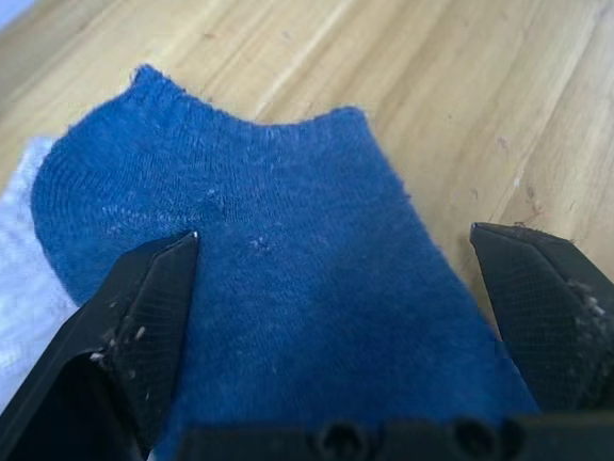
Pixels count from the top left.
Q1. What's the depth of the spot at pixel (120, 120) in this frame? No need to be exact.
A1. It's 5 in away.

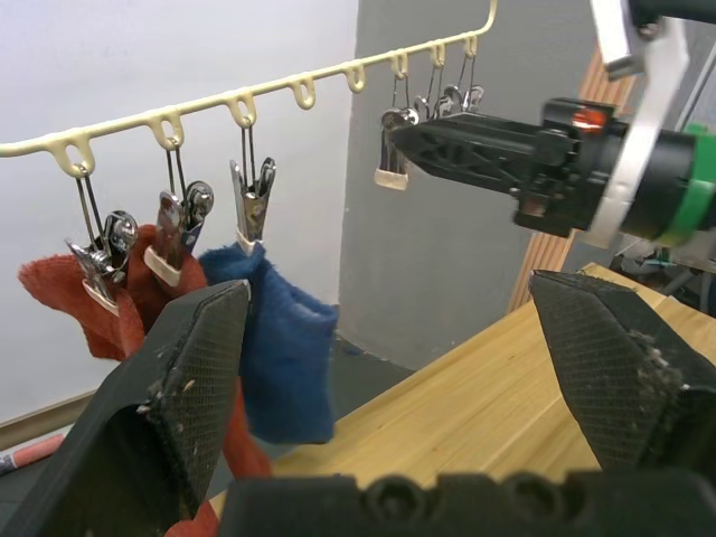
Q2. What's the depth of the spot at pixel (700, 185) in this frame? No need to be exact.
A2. It's 7 in away.

